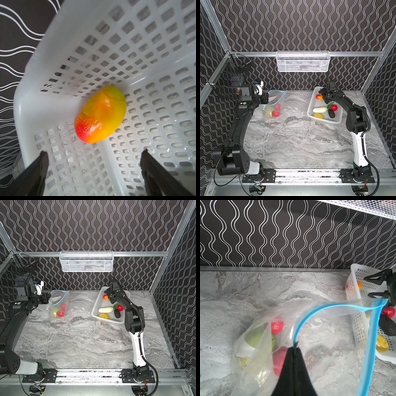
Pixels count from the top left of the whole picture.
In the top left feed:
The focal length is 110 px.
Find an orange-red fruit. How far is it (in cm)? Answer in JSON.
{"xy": [100, 115], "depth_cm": 12.1}
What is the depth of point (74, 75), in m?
0.104
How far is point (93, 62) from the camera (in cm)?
9.4
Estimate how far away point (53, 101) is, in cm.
13.6
